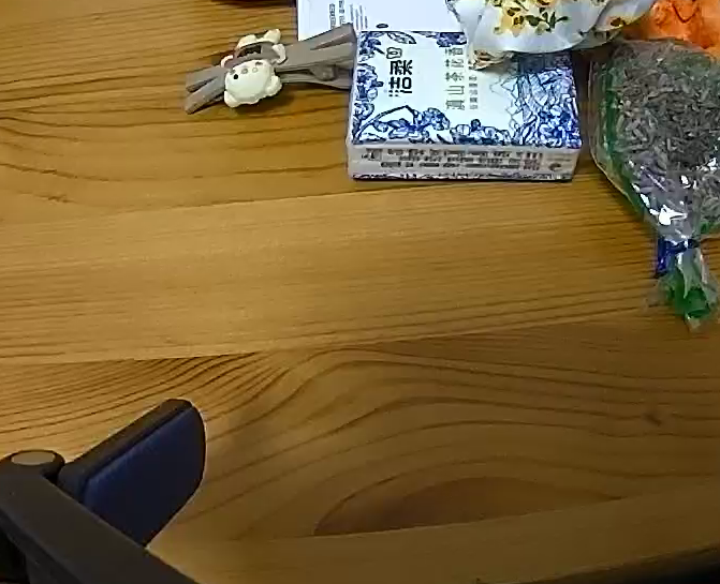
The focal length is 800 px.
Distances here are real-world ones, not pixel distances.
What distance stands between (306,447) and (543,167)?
10.0 centimetres

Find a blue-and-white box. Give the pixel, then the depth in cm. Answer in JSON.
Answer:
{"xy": [464, 119], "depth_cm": 21.0}

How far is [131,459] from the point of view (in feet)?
0.399

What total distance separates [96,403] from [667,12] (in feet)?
0.669

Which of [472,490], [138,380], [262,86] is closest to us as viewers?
[472,490]

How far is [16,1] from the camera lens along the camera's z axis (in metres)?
0.292

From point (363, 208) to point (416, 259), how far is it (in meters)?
0.023

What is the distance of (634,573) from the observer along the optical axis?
167 mm

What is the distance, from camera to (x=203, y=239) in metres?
0.222

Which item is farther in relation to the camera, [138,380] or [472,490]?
[138,380]

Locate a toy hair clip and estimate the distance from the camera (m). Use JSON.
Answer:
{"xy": [266, 65], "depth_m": 0.235}

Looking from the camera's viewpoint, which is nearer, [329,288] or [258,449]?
[258,449]

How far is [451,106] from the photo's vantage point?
0.698ft

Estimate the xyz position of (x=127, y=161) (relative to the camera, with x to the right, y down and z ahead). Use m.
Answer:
(-0.073, -0.039, 0.240)

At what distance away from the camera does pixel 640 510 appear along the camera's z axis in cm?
17.4

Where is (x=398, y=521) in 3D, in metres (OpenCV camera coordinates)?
(0.008, 0.052, 0.178)

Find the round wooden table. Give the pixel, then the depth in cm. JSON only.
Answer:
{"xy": [40, 268], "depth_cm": 22.1}

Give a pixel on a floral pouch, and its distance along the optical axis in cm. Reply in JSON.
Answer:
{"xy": [555, 6], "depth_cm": 19.7}

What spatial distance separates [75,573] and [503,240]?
162mm

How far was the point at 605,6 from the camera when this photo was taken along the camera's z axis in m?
0.188

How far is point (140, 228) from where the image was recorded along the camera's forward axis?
0.226 m

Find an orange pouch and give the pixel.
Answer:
(688, 1)
